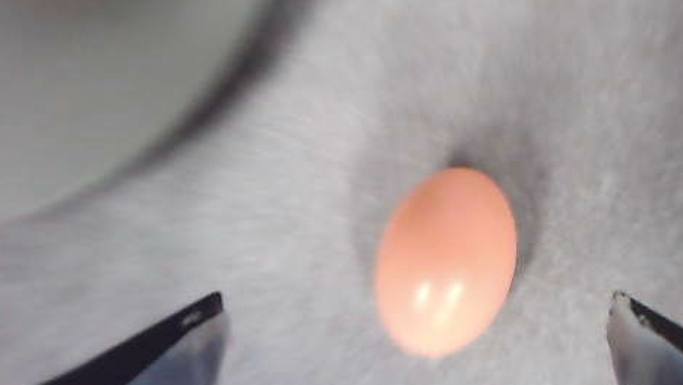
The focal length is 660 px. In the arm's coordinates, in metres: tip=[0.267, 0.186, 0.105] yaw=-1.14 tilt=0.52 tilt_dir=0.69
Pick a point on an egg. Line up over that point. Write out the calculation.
Egg: at (445, 261)
Going straight down, the gripper lands at: (445, 298)
Gap right in the picture: about -0.001 m
Gap up in the picture: about 0.010 m
Picture right, in the arm's axes = (cos(yaw), sin(yaw)) = (cos(-1.14), sin(-1.14)) = (0.418, -0.909)
Picture up, in the arm's axes = (-sin(yaw), cos(yaw)) = (0.909, 0.418)
Move = gap right * picture right + gap up * picture up = -0.001 * (0.418, -0.909) + 0.010 * (0.909, 0.418) = (0.009, 0.005) m
Goal = tip + move = (0.267, 0.186) + (0.009, 0.005) = (0.276, 0.191) m
Distance to move = sqrt(0.009^2 + 0.005^2) = 0.010 m
Lined up already (within 0.02 m)? 0.010 < 0.02, so yes
